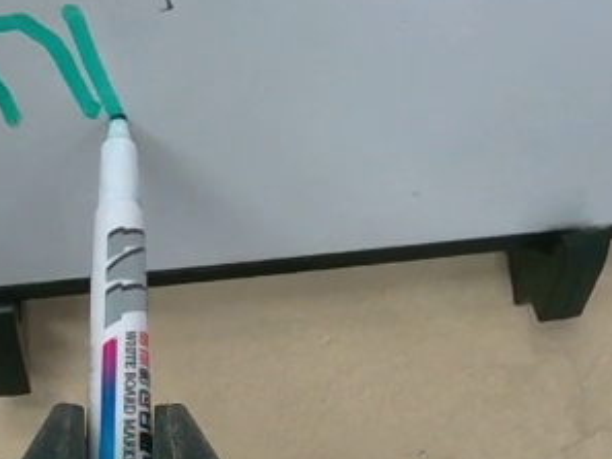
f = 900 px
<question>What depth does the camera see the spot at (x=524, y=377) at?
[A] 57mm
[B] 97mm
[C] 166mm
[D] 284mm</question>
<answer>D</answer>
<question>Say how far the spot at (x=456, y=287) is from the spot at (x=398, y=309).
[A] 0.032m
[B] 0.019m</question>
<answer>B</answer>
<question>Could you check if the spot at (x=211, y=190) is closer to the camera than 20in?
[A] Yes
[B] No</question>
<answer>A</answer>
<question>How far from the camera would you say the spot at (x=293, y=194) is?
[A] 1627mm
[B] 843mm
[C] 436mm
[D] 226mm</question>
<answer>D</answer>
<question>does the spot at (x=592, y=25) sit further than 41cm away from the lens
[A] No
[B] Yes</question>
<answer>A</answer>
